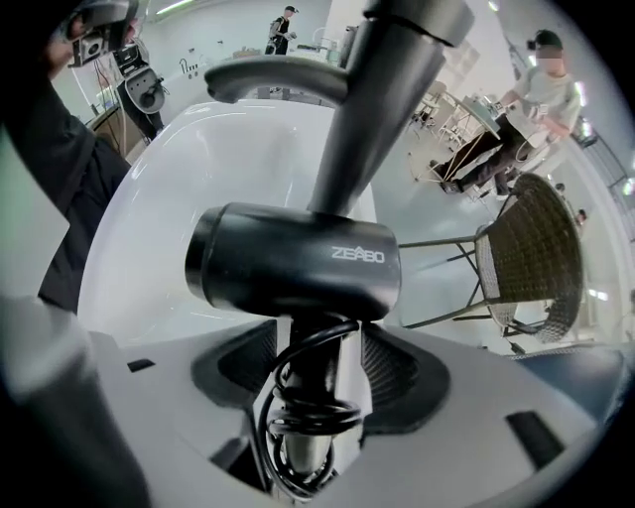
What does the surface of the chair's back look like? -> It has a woven, wicker-like texture.
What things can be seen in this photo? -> Hair dryer, cord, white table, chair, people, gripper
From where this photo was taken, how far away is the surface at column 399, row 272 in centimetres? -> 9.4
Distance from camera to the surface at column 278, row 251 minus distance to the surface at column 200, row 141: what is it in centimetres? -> -10.2
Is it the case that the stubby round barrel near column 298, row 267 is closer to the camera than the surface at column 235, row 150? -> yes
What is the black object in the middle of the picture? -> It is a black hair dryer.
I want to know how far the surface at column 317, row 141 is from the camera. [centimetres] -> 22.4
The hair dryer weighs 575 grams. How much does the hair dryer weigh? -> The hair dryer weighs 575 grams.
